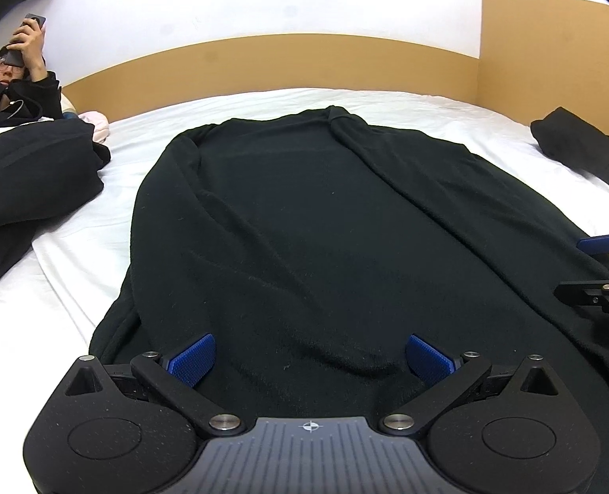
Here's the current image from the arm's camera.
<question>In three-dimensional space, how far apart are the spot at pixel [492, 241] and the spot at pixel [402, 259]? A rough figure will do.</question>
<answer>0.09m</answer>
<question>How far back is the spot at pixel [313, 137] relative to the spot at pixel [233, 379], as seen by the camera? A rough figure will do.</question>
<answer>0.33m</answer>
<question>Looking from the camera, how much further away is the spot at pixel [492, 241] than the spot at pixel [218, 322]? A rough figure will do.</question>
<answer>0.07m</answer>
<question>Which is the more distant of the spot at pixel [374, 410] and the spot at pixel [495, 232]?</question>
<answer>The spot at pixel [495, 232]</answer>
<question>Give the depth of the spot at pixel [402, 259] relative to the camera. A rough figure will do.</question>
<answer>0.21m</answer>
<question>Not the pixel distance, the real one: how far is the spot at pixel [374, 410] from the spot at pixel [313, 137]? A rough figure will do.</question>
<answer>0.43m</answer>
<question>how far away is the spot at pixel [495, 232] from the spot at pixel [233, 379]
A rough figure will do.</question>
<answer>0.25m</answer>
